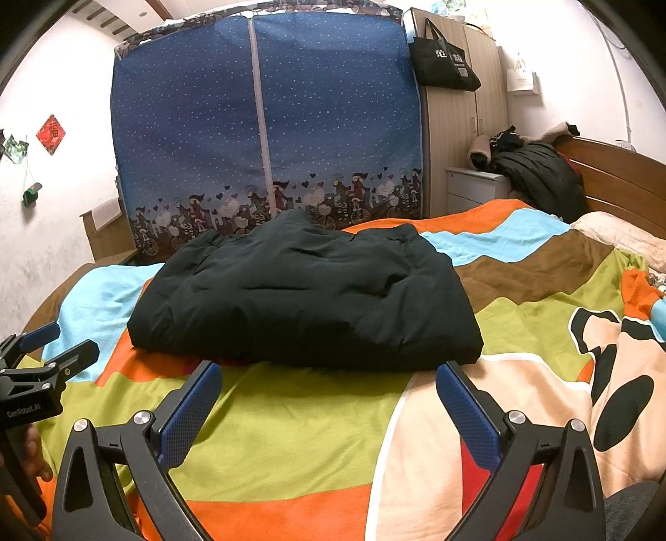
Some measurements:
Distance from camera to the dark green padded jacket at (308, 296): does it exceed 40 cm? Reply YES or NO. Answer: NO.
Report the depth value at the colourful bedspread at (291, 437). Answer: 23.5 cm.
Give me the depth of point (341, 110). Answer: 92.1 cm.
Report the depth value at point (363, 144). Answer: 101.1 cm.
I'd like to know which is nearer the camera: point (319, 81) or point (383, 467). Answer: Point (383, 467).
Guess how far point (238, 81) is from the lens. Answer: 76.5 cm.
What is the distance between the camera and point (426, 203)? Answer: 128.7 cm.
